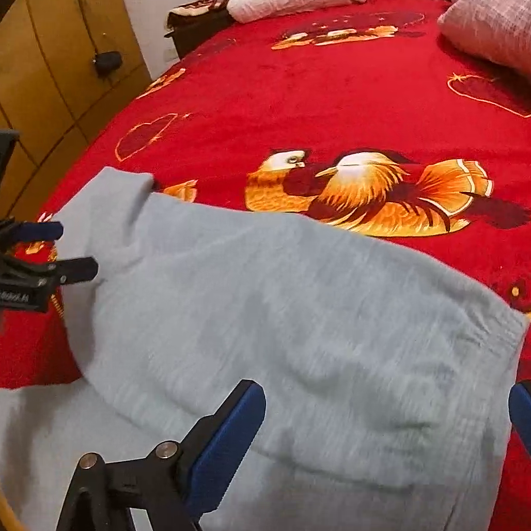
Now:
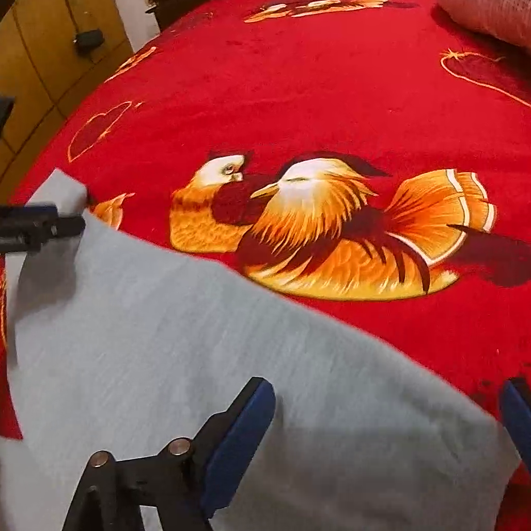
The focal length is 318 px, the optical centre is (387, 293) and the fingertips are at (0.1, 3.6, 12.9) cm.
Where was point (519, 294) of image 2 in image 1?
[514, 233]
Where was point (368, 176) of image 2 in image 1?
[402, 163]
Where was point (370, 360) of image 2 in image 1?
[415, 264]
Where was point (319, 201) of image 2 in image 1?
[368, 178]
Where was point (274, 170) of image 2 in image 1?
[330, 160]
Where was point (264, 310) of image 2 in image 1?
[338, 238]
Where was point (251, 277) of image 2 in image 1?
[323, 223]
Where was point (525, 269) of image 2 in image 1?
[517, 219]
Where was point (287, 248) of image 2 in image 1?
[347, 208]
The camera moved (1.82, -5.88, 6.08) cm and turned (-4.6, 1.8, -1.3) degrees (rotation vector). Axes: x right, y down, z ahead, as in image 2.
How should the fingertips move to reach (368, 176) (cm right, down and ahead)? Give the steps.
Match in image 1: (402, 163)
Lens distortion: too large to triangulate
Depth by eye ≈ 18.4 cm
Right of the camera ≈ -1.2 cm
Down from the camera ≈ -7.1 cm
Offset = (right, down, depth) - fingertips = (-1.2, -7.1, 18.4) - (0.1, 3.6, 12.9) = (-1.3, -10.7, 5.5) cm
Between the fingers? no
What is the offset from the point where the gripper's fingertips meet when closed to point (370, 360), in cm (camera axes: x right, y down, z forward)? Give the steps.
Match in image 1: (415, 264)
Lens distortion: small
With the camera's turn undone = (415, 264) rotated by (4.6, -1.8, 1.3) degrees = (406, 239)
Disparity in y = 239 - 360 = -121 px
Pixels from centre = 239 - 293 = -54 px
Depth = (focal length · move down - pixels from centre · move ahead) / disparity = (318 · (-5.88) - (-54) · 6.08) / (-121) = (-1869.84 - (-328.32)) / (-121) = -1541.52 / (-121) = 12.7 cm
Right of the camera = (x - centre x) · depth / focal length = (370 - 387) · 12.7 / 318 = -0.7 cm
Down from the camera = (y - centre y) · depth / focal length = (360 - 293) · 12.7 / 318 = 2.7 cm
Offset = (right, down, depth) - fingertips = (-0.7, 2.7, 12.7) - (0.1, 3.6, 12.9) = (-0.8, -0.9, -0.2) cm
Between the fingers? yes
